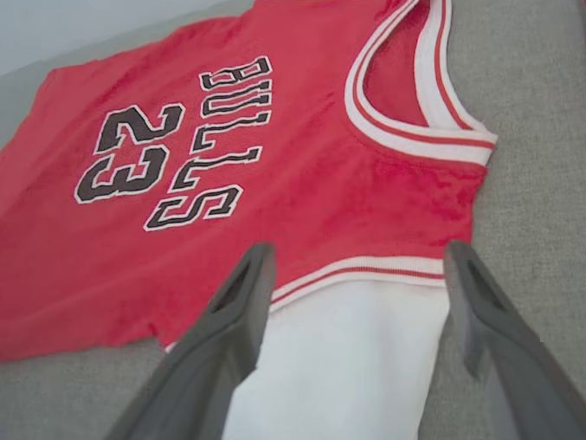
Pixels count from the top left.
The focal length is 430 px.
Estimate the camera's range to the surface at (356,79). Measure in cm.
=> 26.8 centimeters.
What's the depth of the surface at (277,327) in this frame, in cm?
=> Somewhere near 21.1 centimeters.
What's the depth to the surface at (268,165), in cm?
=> Around 26.8 centimeters.
